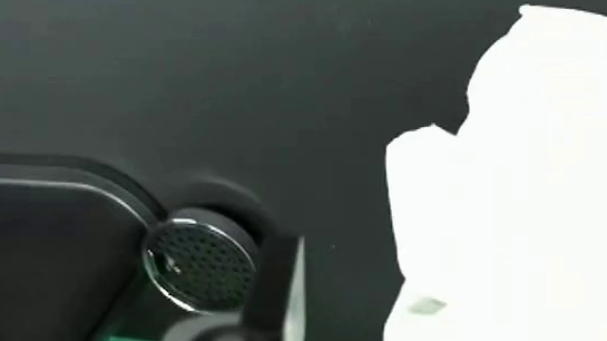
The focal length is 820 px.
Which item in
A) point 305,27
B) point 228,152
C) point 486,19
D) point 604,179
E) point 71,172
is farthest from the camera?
point 71,172

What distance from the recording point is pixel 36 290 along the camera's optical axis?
1.779ft

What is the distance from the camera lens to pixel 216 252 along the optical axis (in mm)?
588

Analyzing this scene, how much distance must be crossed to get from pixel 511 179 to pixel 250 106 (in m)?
0.25

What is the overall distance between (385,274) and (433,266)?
240 millimetres

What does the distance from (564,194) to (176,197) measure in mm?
353

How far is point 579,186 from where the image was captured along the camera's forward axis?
32.2cm

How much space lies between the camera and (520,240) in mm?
334

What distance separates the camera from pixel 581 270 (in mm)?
322

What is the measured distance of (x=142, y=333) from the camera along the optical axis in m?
0.71

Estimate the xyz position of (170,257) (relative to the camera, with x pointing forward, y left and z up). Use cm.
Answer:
(60.5, 9.5, -6.4)

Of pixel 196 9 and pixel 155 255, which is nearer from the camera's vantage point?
pixel 196 9

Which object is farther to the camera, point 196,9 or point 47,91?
point 47,91

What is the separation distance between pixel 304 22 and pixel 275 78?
46mm

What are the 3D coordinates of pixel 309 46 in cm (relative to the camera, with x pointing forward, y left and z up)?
(51.5, -0.4, 7.8)

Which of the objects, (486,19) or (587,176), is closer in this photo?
(587,176)

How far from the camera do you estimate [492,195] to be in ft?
1.11

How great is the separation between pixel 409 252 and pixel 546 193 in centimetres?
7.2

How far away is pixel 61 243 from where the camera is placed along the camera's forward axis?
22.84 inches

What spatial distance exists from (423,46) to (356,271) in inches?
7.52

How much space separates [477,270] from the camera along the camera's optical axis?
34.5 cm

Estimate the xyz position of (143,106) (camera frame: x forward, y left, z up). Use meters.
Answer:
(0.579, 0.110, 0.044)

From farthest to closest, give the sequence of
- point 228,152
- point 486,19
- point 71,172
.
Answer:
point 71,172, point 228,152, point 486,19
